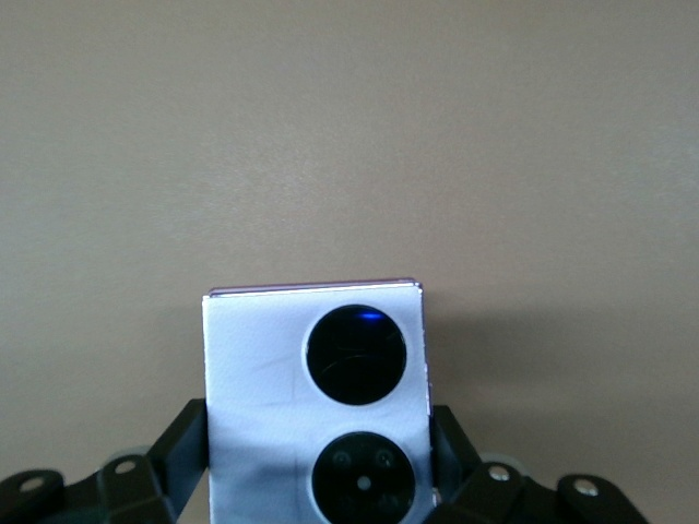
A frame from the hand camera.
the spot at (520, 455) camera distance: 7.4 in
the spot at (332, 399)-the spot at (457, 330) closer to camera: The spot at (332, 399)
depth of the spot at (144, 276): 7.4 in
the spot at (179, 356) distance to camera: 7.4 in
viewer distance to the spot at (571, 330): 7.4 in
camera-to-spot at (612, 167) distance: 7.5 in
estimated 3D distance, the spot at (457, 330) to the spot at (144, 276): 5.6 in
